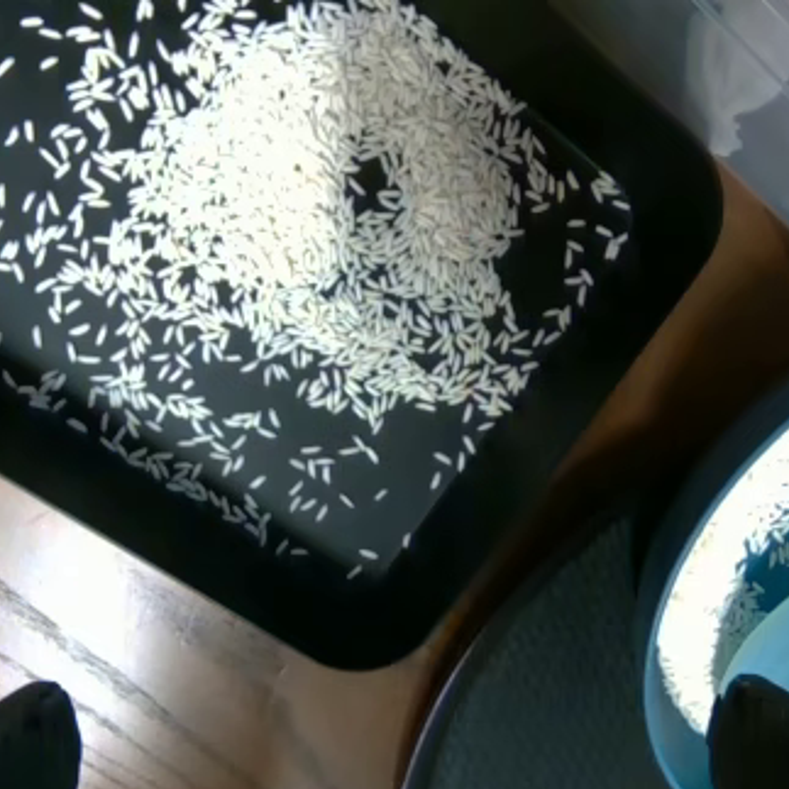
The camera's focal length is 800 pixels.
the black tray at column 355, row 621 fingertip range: 179 mm.
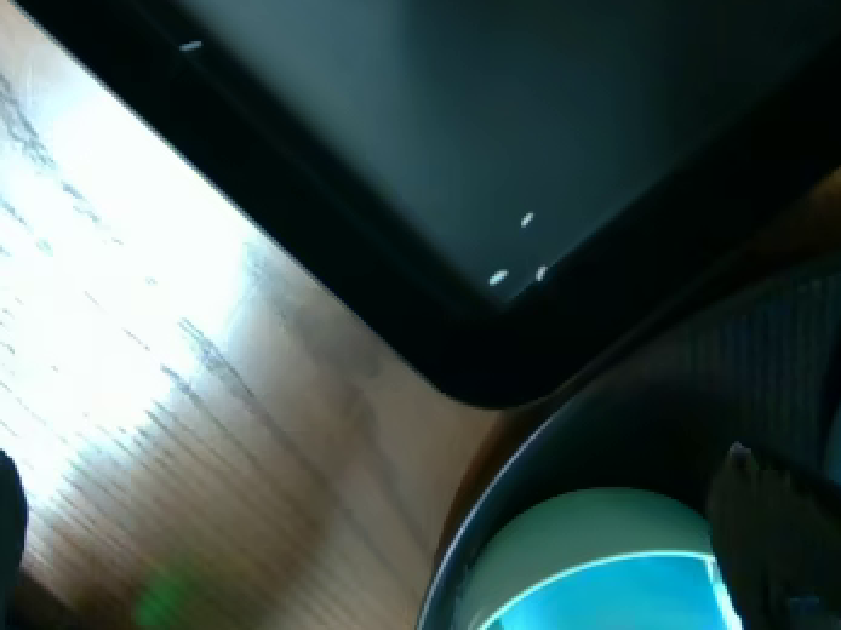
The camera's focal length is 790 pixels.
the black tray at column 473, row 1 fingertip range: 165 mm.
